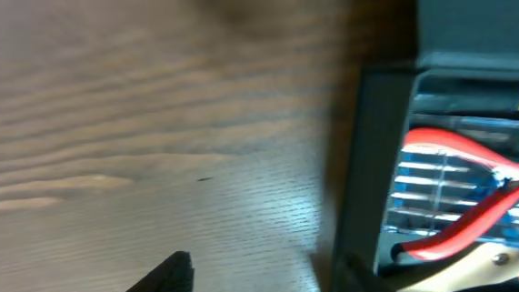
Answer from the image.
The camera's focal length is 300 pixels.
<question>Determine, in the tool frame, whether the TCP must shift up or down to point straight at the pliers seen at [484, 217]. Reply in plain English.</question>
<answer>Shift down.</answer>
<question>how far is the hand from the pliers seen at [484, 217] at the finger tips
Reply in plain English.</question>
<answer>roughly 13.8 cm</answer>
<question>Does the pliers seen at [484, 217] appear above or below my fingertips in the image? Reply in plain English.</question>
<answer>The pliers seen at [484, 217] appears above the fingertips in the image.</answer>
